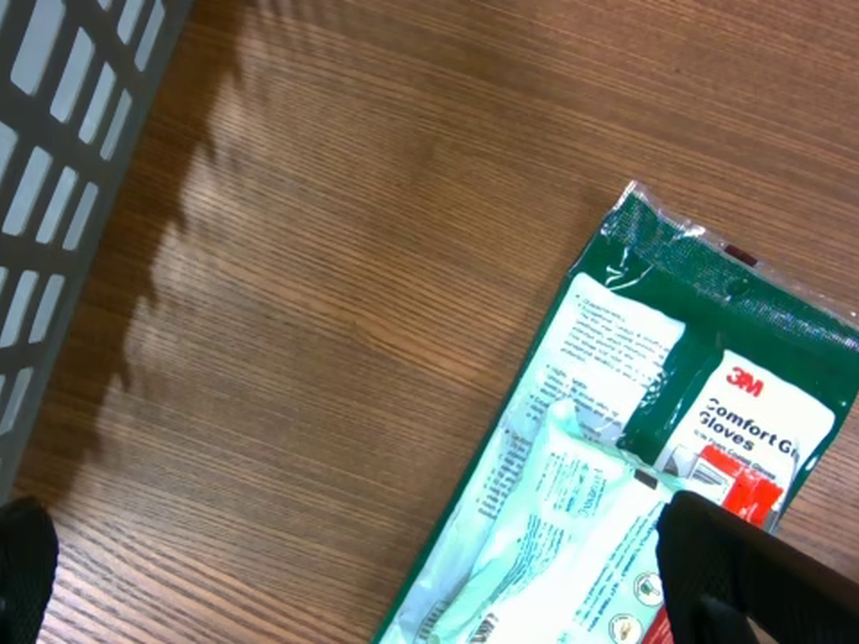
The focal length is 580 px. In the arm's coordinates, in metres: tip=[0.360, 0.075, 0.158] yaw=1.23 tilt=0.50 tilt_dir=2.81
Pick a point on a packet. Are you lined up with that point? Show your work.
Packet: pixel (707, 360)
Where the gripper would land: (356, 413)
Offset right in the image ~ 0.154 m
Offset up in the image ~ 0.025 m
Image right, in the arm's axes = (cos(yaw), sin(yaw)) = (cos(1.23), sin(1.23)) = (0.334, 0.942)
Image up, in the arm's axes = (-sin(yaw), cos(yaw)) = (-0.942, 0.334)
Move = offset right * image right + offset up * image up = 0.154 * (0.334, 0.942) + 0.025 * (-0.942, 0.334) = (0.028, 0.153) m
New position = tip + move = (0.360, 0.075) + (0.028, 0.153) = (0.388, 0.228) m
Distance to move = sqrt(0.028**2 + 0.153**2) = 0.156 m
Lined up (within 0.02 m)? 0.156 >= 0.02, so no
